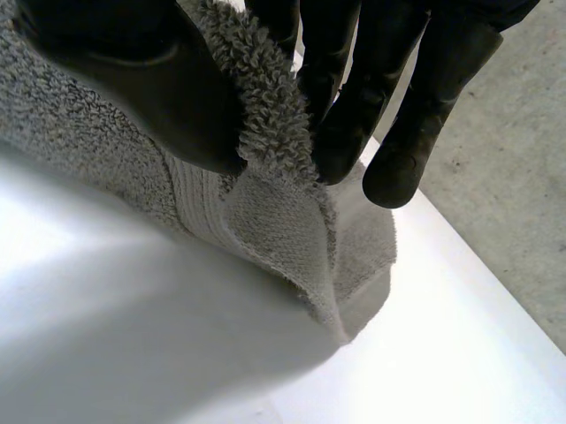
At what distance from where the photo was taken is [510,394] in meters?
0.34

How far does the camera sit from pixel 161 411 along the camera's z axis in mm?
142

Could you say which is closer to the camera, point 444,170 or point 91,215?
point 91,215

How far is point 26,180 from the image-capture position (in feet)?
0.56

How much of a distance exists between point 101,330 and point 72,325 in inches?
0.46

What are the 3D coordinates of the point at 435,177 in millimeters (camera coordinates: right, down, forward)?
(280, -56, 625)

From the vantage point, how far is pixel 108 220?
0.607 ft

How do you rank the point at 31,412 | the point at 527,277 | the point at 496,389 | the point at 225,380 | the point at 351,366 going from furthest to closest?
the point at 527,277 > the point at 496,389 > the point at 351,366 > the point at 225,380 > the point at 31,412

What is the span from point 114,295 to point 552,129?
625 mm

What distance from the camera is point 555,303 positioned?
543mm

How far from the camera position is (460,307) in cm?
39.4

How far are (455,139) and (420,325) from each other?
406 millimetres

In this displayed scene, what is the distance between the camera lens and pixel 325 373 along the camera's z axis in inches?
8.22

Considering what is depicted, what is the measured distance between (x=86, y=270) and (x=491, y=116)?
2.032 feet

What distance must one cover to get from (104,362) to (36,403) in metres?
0.03

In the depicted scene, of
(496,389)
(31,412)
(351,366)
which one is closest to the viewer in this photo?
(31,412)

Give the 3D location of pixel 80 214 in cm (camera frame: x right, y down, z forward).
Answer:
(-10.3, 0.3, 17.8)

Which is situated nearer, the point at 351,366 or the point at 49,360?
the point at 49,360

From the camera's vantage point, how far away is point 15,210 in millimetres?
159

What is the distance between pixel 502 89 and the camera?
0.55 metres

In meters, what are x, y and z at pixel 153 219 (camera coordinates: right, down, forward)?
(-0.072, 0.006, 0.200)

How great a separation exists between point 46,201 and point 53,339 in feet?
0.23

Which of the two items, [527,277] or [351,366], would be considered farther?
[527,277]
